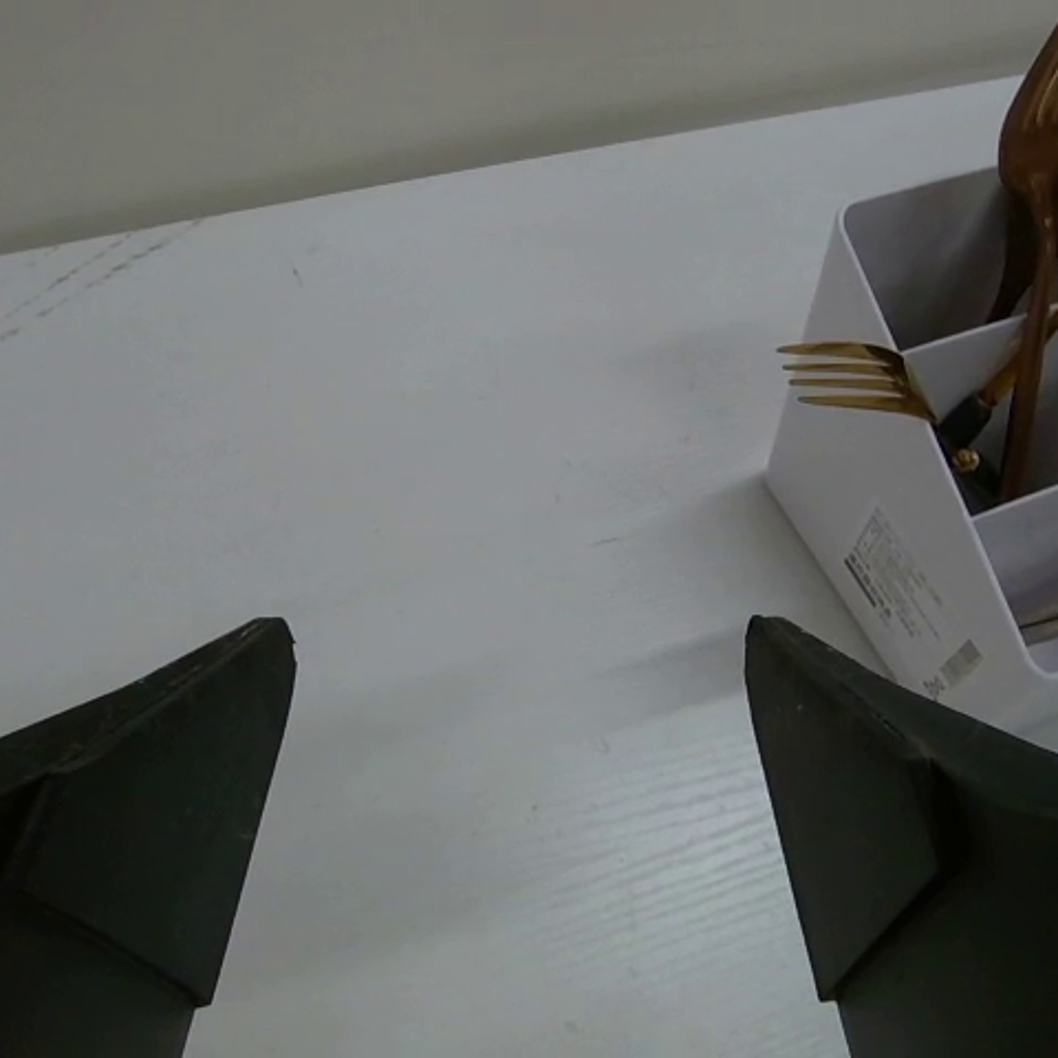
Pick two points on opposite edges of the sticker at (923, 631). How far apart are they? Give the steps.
Actual size: about 6.1 cm
Edge pixels: (859, 535), (958, 684)
Size in pixels = sqrt((958 - 859)^2 + (684 - 535)^2) = 179 px
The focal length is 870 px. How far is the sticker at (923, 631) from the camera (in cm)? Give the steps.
Distance from the camera = focal length * actual size / size in pixels = 870 * 6.1 / 179 = 29.6 cm
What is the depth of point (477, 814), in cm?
29.9
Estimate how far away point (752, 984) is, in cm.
27.0
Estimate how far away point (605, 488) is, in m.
0.376
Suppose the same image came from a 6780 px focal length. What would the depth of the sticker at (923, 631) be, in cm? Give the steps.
Distance from the camera = focal length * actual size / size in pixels = 6780 * 6.1 / 179 = 231.1 cm
